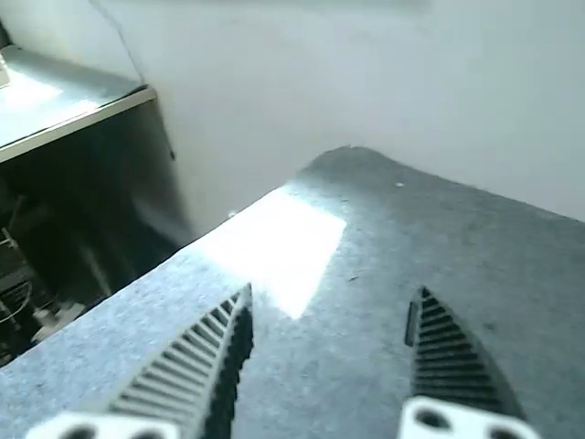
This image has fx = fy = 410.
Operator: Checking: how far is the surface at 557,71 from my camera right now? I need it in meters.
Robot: 0.403 metres
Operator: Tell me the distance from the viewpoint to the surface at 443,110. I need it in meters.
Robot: 0.510 metres
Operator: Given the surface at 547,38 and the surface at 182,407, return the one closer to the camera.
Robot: The surface at 182,407
